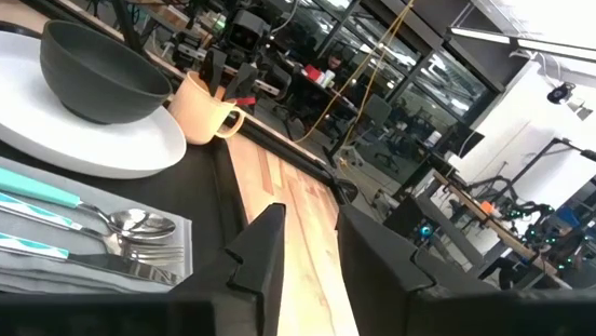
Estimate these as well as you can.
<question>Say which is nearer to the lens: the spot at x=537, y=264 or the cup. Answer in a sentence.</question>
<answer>The cup is closer.</answer>
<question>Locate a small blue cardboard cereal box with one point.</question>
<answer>I can't see the small blue cardboard cereal box here.</answer>
